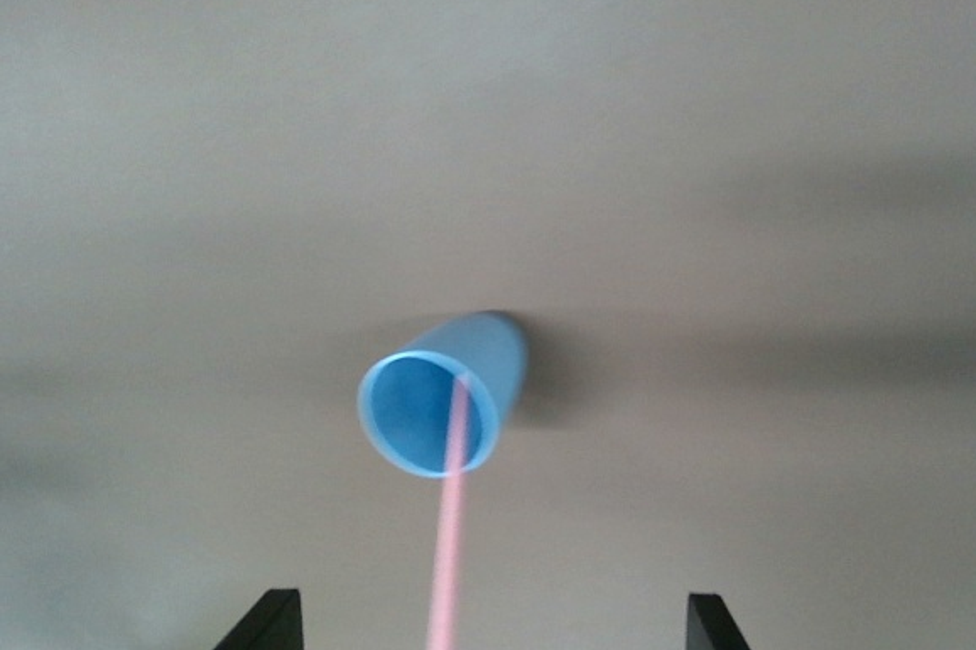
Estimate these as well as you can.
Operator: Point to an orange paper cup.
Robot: no orange paper cup visible
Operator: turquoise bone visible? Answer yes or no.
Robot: no
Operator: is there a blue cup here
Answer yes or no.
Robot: yes
